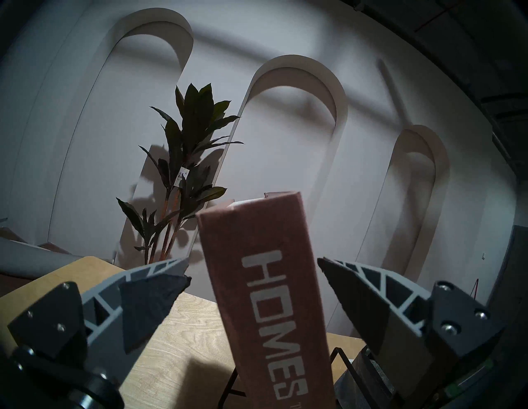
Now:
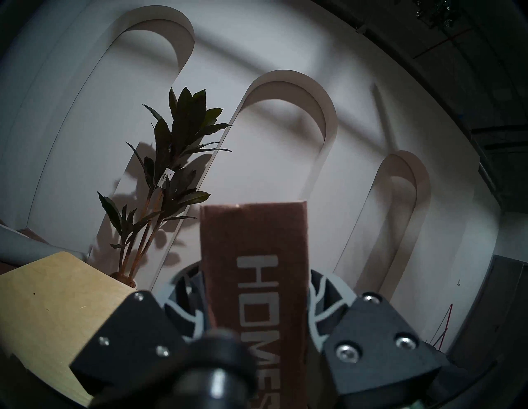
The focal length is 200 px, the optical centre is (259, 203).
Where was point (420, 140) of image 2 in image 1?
[433, 113]
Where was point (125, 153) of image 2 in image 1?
[139, 157]
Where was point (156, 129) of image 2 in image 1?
[166, 130]
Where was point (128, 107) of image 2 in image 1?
[136, 112]
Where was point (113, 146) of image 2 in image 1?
[126, 152]
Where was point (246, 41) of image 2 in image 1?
[245, 31]
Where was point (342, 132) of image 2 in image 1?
[353, 112]
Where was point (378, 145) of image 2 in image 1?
[391, 121]
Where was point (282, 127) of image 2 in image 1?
[291, 113]
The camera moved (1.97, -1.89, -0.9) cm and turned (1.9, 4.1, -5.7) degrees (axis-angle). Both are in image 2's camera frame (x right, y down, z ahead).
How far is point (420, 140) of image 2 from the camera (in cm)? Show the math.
In image 1: (433, 113)
Lens distortion: too large to triangulate
Depth by eye ~ 178.2 cm
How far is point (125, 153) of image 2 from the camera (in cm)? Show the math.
In image 1: (139, 157)
Lens distortion: too large to triangulate
Depth by eye ~ 144.3 cm
